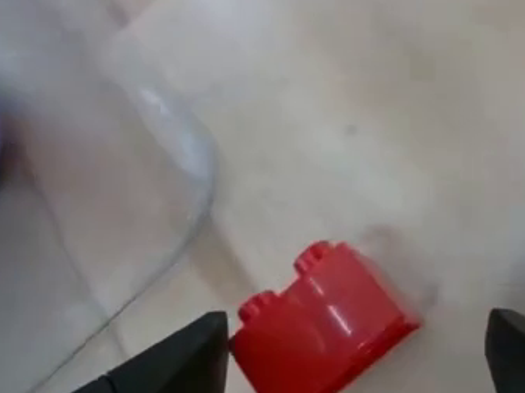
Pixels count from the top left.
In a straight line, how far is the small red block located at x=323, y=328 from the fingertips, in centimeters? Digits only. 1.6
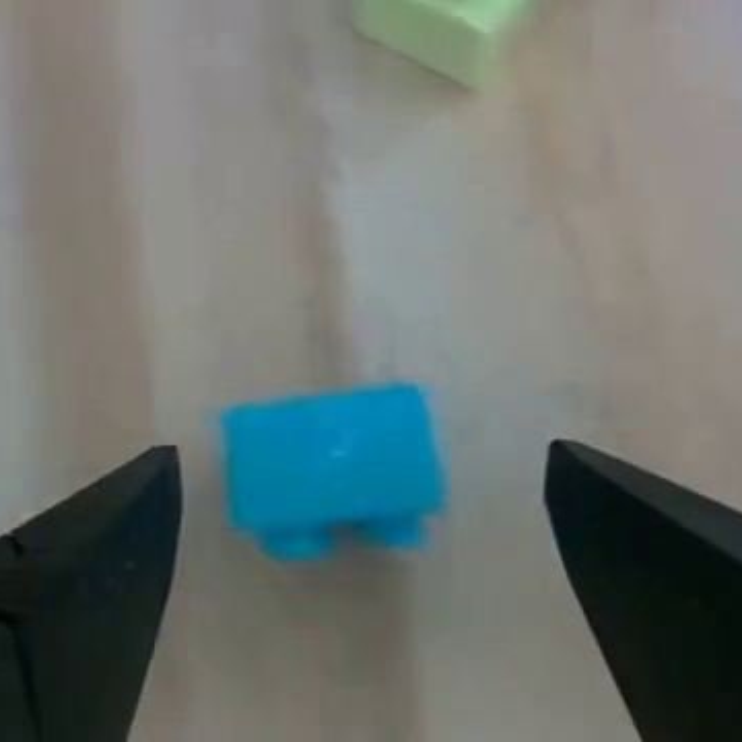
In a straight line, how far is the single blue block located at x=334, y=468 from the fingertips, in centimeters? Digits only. 1.0
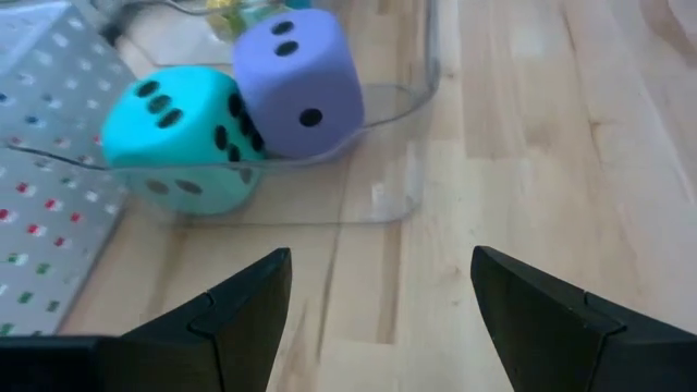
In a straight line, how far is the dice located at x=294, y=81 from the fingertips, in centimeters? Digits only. 15.9
